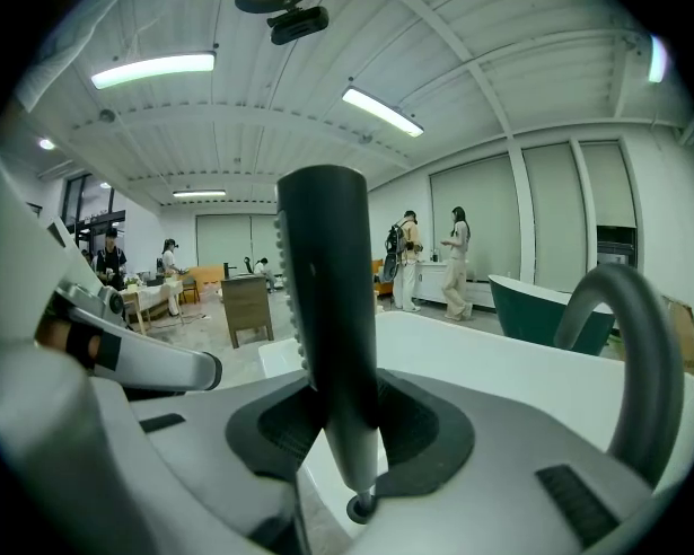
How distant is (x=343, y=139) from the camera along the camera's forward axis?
2179 millimetres

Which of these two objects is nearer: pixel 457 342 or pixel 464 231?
pixel 457 342

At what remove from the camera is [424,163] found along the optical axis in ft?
9.054

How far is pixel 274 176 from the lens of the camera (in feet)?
11.343

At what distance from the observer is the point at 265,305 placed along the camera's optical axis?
1.763m

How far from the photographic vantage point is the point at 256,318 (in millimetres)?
1719

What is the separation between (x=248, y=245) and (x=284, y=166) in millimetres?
2693

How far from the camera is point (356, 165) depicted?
10.976ft

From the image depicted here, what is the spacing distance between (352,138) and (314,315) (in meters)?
3.109

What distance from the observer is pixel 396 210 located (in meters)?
3.764

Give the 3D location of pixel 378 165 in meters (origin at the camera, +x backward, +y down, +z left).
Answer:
(-3.317, -2.460, -0.677)

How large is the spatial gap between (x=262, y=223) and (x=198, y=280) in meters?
2.526

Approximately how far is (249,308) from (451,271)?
2.528 metres

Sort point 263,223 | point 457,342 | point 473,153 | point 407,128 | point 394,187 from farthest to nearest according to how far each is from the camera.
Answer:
point 263,223, point 394,187, point 473,153, point 407,128, point 457,342

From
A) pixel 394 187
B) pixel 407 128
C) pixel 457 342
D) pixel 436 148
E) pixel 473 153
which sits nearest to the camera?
pixel 457 342

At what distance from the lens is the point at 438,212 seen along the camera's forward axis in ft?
9.761

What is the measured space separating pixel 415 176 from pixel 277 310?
12.948ft

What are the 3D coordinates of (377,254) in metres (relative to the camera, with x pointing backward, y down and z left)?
(-4.436, -0.614, -0.804)

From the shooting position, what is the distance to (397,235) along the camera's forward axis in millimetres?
2433

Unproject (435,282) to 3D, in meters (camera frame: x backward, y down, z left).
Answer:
(-2.597, 0.078, -1.441)

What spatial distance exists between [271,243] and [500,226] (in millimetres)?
5580

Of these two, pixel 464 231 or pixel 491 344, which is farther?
pixel 464 231
